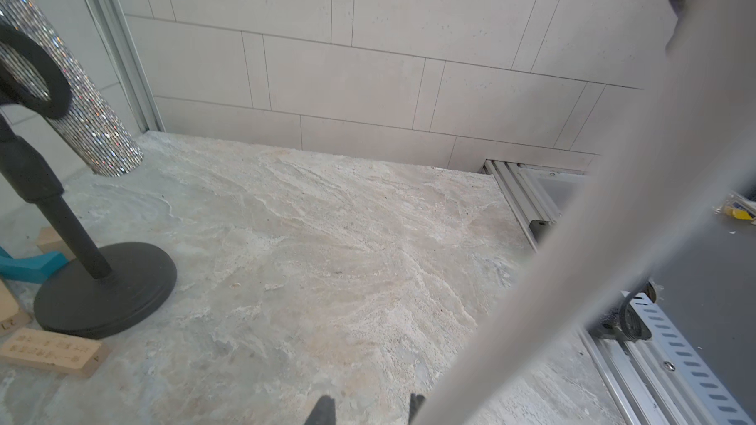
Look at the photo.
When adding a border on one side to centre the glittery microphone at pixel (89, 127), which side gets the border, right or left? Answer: left
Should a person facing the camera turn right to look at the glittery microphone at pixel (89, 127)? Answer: yes
